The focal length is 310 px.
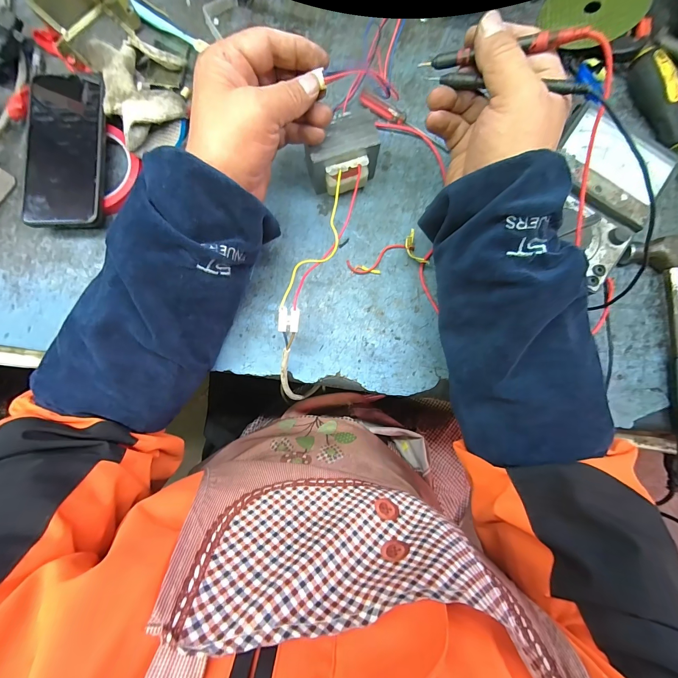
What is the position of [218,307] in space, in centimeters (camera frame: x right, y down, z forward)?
(-10.3, -2.7, 27.0)

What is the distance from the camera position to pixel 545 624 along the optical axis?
19.2 centimetres

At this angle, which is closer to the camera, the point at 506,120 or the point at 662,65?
the point at 506,120

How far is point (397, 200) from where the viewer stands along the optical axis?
1.127ft

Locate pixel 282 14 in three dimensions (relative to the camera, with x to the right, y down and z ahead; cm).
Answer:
(-6.7, -38.0, 36.8)

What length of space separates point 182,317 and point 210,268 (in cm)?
4.4

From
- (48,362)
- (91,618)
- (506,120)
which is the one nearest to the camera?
(91,618)

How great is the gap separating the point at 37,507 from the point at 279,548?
13.9cm

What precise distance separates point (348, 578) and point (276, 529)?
0.052m

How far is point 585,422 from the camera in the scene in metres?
0.234

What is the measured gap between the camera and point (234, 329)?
0.326 meters

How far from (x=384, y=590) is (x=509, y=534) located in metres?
0.158

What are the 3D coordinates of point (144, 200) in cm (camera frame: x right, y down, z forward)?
(-13.6, -9.7, 22.0)

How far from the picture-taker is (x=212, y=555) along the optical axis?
175mm

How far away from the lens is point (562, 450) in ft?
0.772

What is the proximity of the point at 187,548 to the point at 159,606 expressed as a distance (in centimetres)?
3.1

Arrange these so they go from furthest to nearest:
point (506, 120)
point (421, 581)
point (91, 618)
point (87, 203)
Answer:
1. point (87, 203)
2. point (506, 120)
3. point (421, 581)
4. point (91, 618)

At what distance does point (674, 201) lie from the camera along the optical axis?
1.154 feet

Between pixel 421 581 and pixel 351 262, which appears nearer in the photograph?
pixel 421 581

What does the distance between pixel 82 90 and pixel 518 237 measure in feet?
1.555

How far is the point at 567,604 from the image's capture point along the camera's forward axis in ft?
0.667

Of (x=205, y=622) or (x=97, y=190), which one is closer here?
(x=205, y=622)

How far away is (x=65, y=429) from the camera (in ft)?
0.770
